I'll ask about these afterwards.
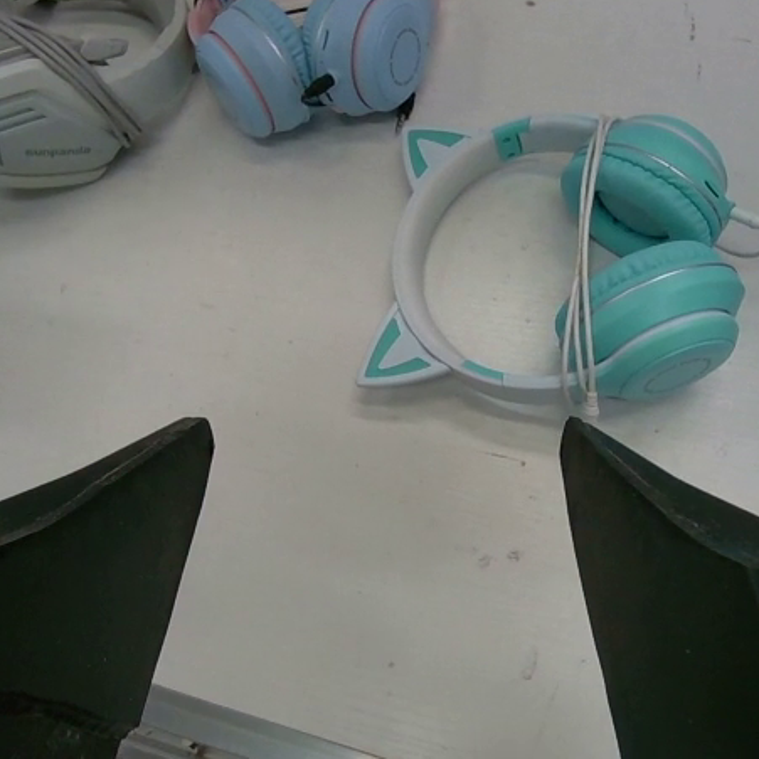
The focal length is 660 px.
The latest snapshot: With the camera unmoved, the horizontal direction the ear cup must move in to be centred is right.
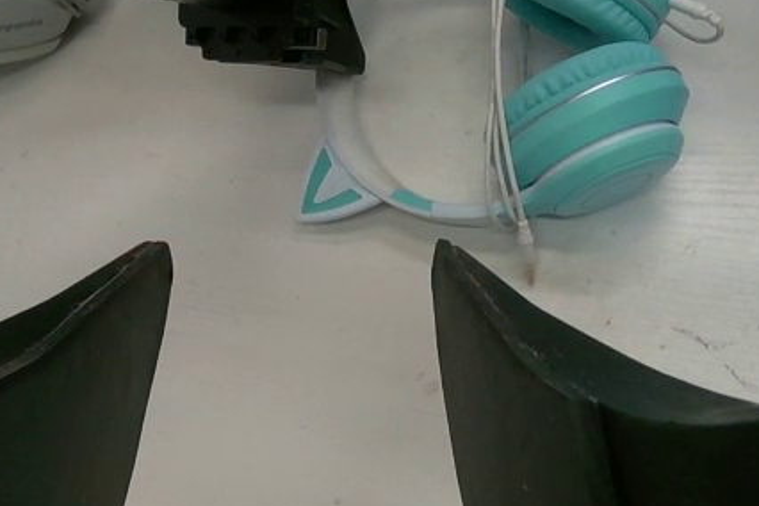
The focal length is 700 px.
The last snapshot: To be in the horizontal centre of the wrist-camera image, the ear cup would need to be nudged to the left.
